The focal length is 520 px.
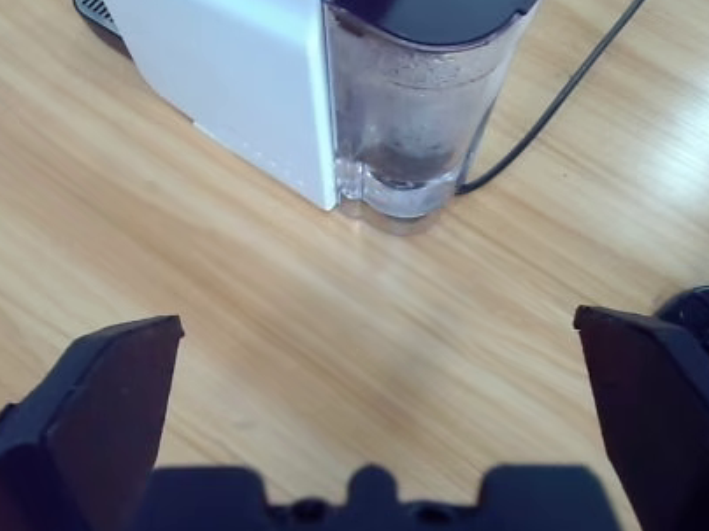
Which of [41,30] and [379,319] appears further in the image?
[41,30]

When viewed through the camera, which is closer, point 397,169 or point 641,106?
point 397,169

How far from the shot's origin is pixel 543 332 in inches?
13.62

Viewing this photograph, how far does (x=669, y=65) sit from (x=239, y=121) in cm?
34.4

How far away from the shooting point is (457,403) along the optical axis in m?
0.33

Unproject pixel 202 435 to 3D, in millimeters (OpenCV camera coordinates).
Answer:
(-95, 106, 316)

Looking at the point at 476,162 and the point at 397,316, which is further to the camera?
the point at 476,162

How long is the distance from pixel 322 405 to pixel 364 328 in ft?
0.19

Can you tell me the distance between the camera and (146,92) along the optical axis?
42.6 centimetres

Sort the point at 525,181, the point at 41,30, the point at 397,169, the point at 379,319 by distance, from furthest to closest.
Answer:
the point at 41,30, the point at 525,181, the point at 379,319, the point at 397,169

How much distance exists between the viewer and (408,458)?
0.31m

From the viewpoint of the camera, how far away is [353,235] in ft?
1.23

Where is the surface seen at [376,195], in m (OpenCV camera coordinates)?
(0.014, -0.044, 0.342)

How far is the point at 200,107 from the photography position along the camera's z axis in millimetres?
383

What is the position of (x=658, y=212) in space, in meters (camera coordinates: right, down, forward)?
(0.222, -0.038, 0.384)

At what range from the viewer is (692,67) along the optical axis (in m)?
0.44

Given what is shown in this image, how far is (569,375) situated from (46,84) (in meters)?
0.44

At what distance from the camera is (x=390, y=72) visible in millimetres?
241

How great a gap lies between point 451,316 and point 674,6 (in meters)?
0.34

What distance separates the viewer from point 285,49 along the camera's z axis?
10.57 inches

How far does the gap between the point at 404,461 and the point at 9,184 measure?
33.9 cm

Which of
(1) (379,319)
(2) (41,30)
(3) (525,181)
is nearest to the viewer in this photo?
(1) (379,319)

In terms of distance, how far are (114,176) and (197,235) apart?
0.08 meters
